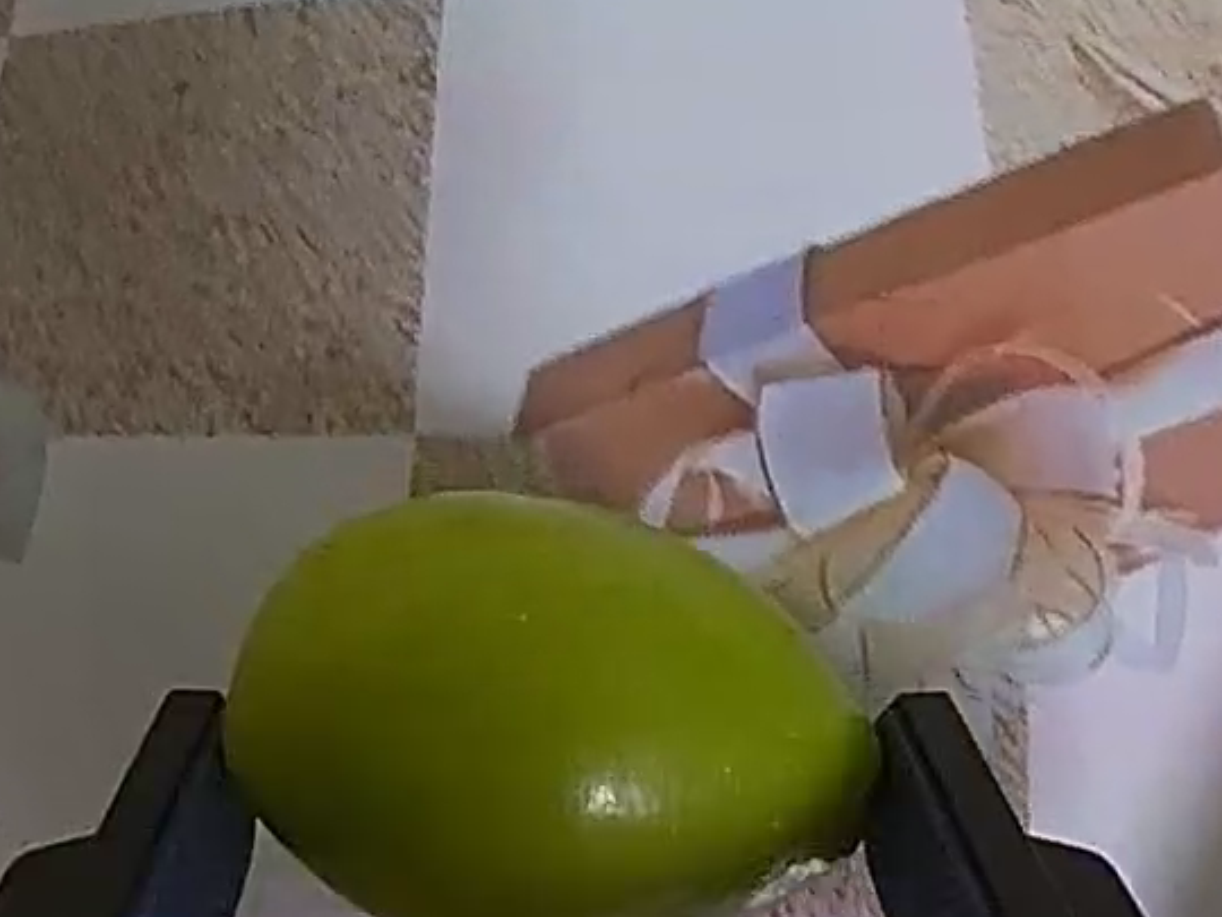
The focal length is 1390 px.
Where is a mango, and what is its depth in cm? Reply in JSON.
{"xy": [553, 727], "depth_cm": 9.6}
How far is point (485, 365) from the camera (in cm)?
15.7
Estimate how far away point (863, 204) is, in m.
0.15
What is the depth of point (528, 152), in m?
0.17
